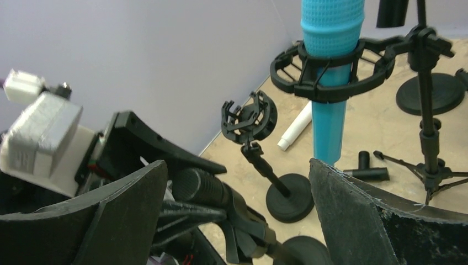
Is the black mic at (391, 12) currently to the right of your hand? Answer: Yes.
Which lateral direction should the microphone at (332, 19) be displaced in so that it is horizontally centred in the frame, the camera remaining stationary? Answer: left
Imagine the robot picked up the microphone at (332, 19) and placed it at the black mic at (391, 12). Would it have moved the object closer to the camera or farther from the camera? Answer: farther
